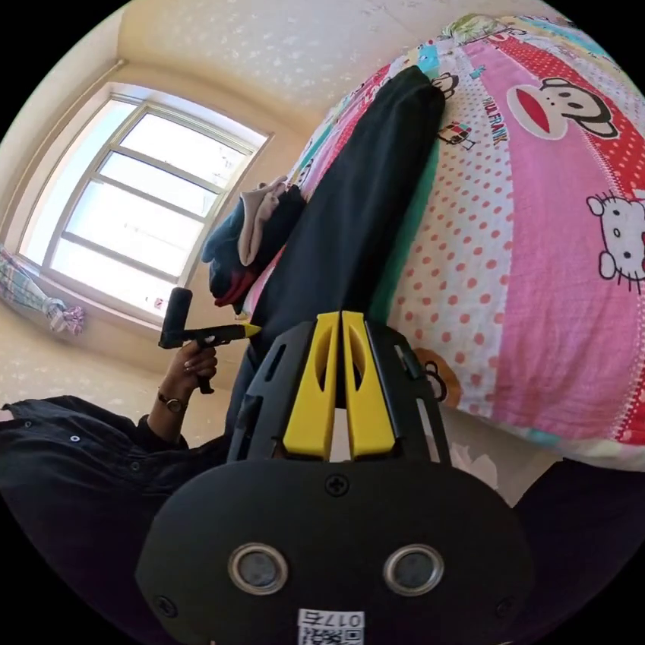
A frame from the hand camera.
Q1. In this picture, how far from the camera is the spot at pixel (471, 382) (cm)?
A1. 11.3 cm.

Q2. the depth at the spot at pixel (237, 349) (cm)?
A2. 147.6 cm.

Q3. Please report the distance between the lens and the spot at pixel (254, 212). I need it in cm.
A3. 48.4 cm.

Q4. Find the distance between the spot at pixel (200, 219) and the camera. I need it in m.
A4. 1.309 m.

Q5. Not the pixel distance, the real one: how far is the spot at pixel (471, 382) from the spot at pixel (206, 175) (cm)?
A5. 193.4 cm.

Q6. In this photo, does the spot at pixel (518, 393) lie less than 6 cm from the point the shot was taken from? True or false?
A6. False.

